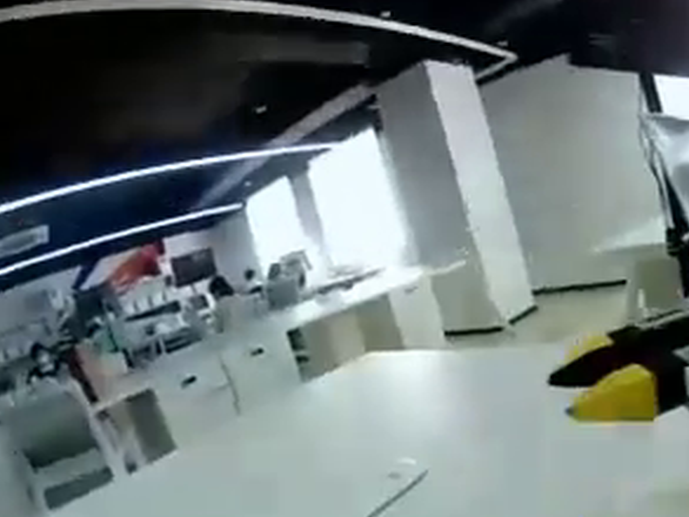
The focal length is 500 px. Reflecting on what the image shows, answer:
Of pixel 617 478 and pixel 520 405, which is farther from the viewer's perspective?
pixel 520 405

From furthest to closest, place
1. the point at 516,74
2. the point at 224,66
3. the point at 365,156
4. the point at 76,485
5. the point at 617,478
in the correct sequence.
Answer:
the point at 365,156 → the point at 516,74 → the point at 224,66 → the point at 76,485 → the point at 617,478

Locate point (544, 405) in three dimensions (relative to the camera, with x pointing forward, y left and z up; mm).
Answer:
(612, -267, -199)

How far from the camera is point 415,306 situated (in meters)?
3.297

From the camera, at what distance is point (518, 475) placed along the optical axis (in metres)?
0.458

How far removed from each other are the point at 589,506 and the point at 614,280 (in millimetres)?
4590

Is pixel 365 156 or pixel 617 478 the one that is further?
pixel 365 156

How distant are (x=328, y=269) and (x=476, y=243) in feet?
6.821

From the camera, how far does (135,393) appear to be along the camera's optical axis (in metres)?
2.155

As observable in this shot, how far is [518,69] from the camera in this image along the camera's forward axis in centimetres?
472.9

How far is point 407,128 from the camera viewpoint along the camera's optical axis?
4.590 meters

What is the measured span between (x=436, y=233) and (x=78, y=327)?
3.958 m

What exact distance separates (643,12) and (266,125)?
184.63 inches

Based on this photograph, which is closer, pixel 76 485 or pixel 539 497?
pixel 539 497

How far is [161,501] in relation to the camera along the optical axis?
0.698 m

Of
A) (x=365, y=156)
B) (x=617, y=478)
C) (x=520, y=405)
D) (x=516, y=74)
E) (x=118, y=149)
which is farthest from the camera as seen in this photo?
(x=365, y=156)

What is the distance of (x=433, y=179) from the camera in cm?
446.0

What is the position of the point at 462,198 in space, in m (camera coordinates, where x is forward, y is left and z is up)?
(4.266, -1.015, 0.536)

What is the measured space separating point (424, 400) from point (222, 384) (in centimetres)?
177.4

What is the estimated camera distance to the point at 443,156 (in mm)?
4338

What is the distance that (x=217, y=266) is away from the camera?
5.748 m

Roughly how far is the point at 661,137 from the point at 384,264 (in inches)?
184.61

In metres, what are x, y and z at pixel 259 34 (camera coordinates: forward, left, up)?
(3.337, 0.696, 1.618)
